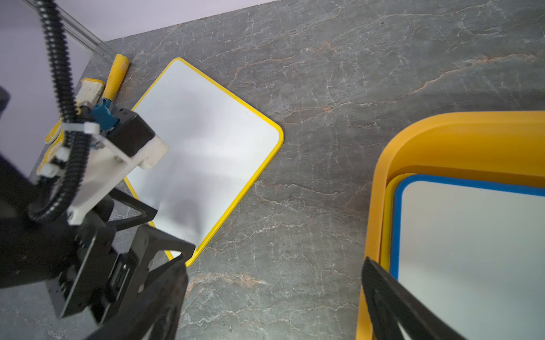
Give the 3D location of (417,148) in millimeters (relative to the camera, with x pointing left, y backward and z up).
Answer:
(-117, -154, 14)

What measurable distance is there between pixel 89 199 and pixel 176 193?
12.7cm

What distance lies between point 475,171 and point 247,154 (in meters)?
0.229

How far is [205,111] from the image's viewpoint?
30.5 centimetres

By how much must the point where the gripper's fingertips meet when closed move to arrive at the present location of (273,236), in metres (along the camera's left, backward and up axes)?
(0.000, -0.117, -0.022)

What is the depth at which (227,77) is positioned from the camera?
314mm

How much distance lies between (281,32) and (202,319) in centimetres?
38.2

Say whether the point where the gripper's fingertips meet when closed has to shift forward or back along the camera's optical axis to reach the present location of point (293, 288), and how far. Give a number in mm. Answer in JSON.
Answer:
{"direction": "forward", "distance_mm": 95}

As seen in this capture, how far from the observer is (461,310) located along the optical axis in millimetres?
148

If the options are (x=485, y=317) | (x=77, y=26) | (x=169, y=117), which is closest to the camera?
(x=485, y=317)

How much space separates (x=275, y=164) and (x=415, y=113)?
161mm

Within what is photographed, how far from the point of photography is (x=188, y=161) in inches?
11.21

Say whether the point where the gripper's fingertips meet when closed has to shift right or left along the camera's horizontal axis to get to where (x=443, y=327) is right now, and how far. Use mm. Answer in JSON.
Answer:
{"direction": "right", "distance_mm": 54}

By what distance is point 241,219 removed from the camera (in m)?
0.230

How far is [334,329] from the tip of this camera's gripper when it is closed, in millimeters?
125

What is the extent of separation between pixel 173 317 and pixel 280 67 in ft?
0.939

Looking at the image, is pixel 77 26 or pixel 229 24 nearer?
pixel 229 24

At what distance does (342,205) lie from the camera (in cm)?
19.9

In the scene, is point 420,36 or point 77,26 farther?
point 77,26

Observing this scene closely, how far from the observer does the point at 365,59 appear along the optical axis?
24.3 centimetres

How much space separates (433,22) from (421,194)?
20.0 centimetres

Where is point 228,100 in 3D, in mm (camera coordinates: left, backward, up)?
(69, -295, 95)

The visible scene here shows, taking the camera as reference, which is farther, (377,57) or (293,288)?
(377,57)

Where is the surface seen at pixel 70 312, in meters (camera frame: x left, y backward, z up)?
(0.146, -0.137, -0.098)

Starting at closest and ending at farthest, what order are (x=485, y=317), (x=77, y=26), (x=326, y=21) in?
(x=485, y=317), (x=326, y=21), (x=77, y=26)

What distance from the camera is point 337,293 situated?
0.177m

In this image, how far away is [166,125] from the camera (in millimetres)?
324
